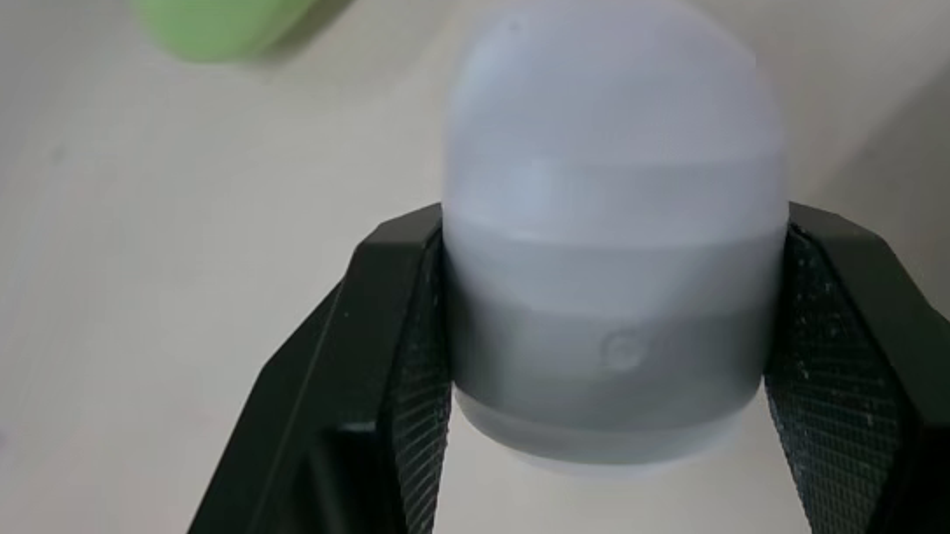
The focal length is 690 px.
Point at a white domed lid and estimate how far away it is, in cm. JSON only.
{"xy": [609, 172], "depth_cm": 7.3}
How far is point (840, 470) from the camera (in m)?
0.068
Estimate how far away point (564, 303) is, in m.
0.073
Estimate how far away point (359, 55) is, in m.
0.127
